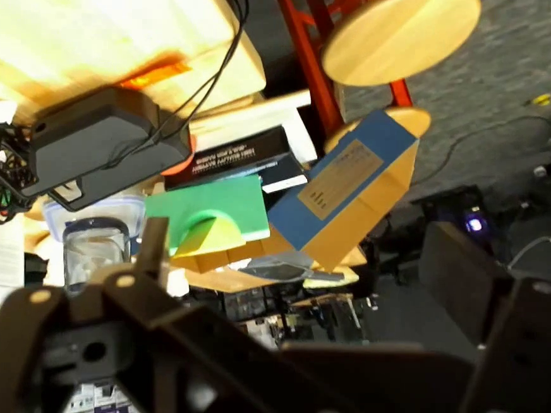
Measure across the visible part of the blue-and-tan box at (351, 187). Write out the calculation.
True size ~ 23.4 cm
Edges: (294, 247), (406, 131)
Size in pixels = sqrt((406 - 294)**2 + (247 - 131)**2) = 161 px
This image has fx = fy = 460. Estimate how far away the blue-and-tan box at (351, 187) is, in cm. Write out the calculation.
Distance = focal length * true size / size in pixels = 460 * 23.4 / 161 = 66.9 cm
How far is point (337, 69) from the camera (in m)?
1.112
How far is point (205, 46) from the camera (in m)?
0.427
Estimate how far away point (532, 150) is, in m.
3.666
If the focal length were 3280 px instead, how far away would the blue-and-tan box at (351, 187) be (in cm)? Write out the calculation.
Distance = focal length * true size / size in pixels = 3280 * 23.4 / 161 = 476.7 cm
